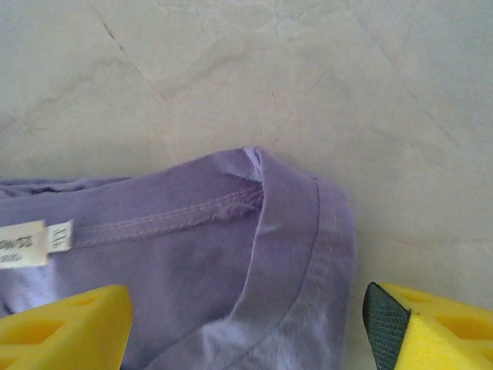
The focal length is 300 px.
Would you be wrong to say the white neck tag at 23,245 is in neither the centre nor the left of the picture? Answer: yes
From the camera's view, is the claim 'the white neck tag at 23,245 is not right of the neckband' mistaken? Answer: no
